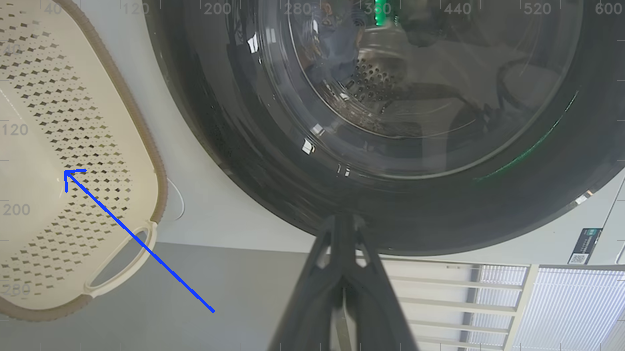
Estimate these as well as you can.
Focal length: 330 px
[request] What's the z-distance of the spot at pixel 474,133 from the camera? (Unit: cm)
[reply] 31.9
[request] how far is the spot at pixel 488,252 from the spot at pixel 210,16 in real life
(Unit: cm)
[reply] 41.2
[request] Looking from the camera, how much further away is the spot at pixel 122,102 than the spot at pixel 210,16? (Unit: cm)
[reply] 10.3
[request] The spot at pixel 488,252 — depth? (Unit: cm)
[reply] 39.5
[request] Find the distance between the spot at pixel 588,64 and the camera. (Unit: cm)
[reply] 24.4
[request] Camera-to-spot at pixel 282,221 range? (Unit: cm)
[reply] 46.5
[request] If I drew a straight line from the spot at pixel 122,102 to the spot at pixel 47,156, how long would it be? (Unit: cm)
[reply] 13.8
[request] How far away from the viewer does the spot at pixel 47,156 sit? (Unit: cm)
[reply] 44.4
